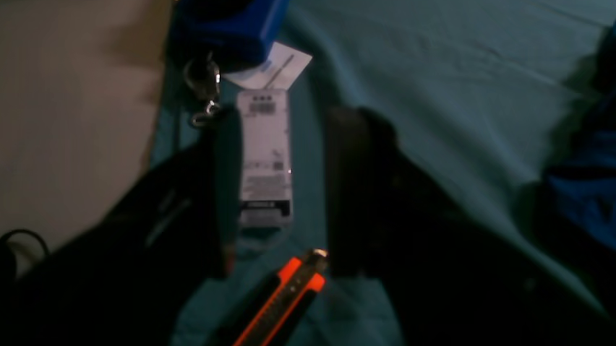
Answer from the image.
depth to the point at x=343, y=329 = 10.6 inches
the point at x=64, y=136 z-depth = 13.7 inches
depth at the point at x=266, y=108 = 13.7 inches
depth margin the point at x=77, y=5 over the point at x=2, y=139 = 3.8 inches
the point at x=293, y=94 rearward offset from the point at x=318, y=184 = 2.0 inches
estimated 3D distance, the point at x=343, y=329 to the point at x=293, y=94 = 8.5 inches
